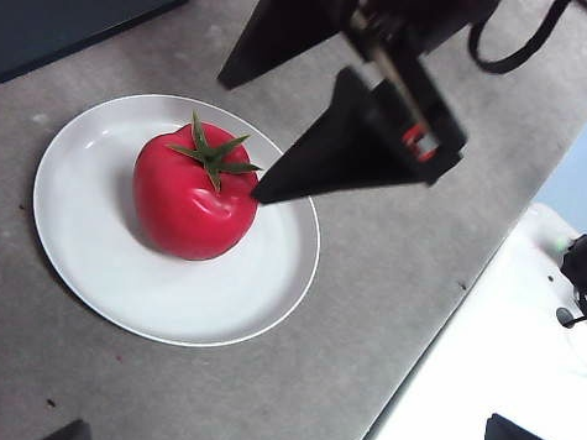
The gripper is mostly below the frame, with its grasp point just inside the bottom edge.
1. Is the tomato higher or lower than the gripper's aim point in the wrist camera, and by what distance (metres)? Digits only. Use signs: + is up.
0.021
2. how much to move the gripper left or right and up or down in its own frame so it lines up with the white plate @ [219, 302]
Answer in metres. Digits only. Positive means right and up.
(-0.048, -0.062)
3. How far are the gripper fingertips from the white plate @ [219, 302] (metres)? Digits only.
0.254
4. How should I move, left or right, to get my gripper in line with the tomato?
left
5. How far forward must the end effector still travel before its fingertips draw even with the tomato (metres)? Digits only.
0.223
